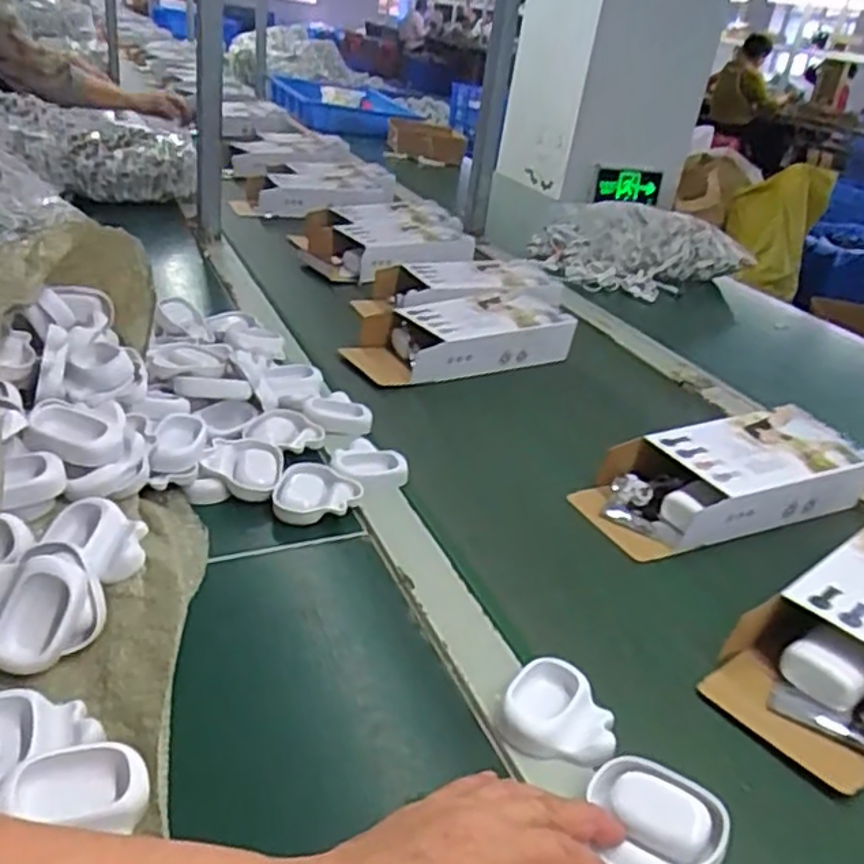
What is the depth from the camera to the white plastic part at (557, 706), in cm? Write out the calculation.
Edges: (499, 716), (614, 717)
Actual span across the line of sight ~ 6.4 cm
Span in the image = sqrt((614 - 499)**2 + (717 - 716)**2) = 115 px
Focal length ~ 770 px
Distance from the camera = focal length * actual span / span in the image = 770 * 6.4 / 115 = 42.9 cm
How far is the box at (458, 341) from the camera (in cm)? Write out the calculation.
Edges: (343, 358), (576, 319)
Actual span across the line of sight ~ 25.1 cm
Span in the image = sqrt((576 - 343)**2 + (358 - 319)**2) = 236 px
Distance from the camera = focal length * actual span / span in the image = 770 * 25.1 / 236 = 81.9 cm
